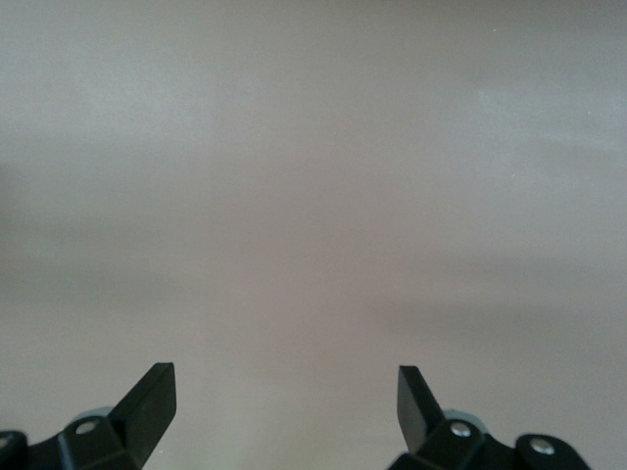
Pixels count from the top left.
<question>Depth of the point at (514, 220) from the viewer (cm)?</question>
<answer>53.7 cm</answer>
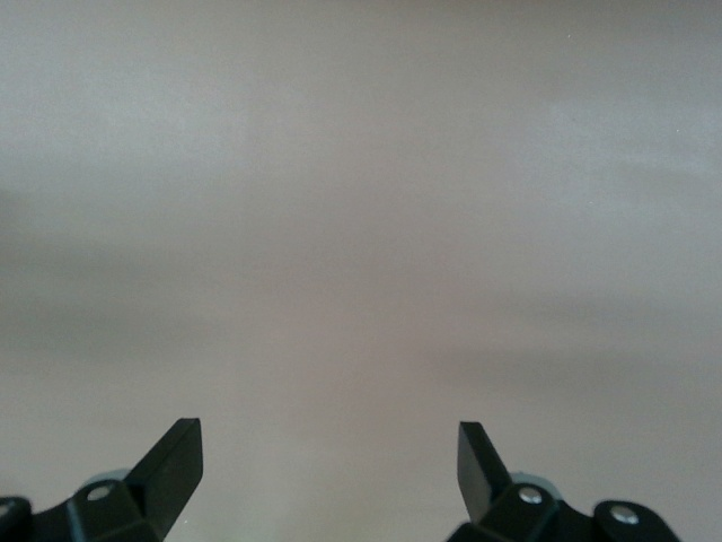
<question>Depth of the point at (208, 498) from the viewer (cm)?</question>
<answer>60.5 cm</answer>
